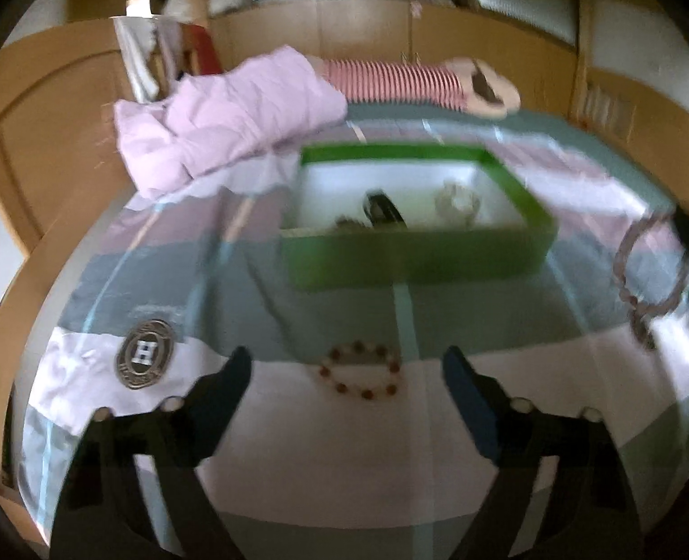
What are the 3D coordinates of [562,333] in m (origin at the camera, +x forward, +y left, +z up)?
(0.210, -0.220, -0.055)

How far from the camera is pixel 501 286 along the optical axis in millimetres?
257

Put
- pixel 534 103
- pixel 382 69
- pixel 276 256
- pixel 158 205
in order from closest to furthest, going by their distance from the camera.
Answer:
pixel 276 256 < pixel 158 205 < pixel 382 69 < pixel 534 103

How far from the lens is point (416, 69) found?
78.1cm

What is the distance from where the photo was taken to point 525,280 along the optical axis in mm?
261

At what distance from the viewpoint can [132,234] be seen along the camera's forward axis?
0.355m

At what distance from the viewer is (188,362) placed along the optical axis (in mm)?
200

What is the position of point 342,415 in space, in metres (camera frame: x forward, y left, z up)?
(0.184, 0.002, -0.099)

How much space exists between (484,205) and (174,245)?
1.422 feet

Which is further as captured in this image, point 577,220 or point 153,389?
point 577,220

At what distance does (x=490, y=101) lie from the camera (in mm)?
722

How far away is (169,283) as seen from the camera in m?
0.279

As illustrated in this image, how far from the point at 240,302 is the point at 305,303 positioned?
66 millimetres

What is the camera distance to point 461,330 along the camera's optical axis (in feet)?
0.745

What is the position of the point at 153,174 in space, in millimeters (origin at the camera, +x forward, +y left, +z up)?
(391, 352, 191)

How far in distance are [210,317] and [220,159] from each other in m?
0.363

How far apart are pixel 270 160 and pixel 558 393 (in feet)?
1.833

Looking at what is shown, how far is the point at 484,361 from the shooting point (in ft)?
0.670

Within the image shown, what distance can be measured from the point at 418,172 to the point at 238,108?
38.6 centimetres

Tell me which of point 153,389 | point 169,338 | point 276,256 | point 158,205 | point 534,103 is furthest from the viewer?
point 534,103

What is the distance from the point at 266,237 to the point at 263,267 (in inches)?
2.06

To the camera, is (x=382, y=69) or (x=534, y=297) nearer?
(x=534, y=297)

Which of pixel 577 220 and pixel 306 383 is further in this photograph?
pixel 577 220
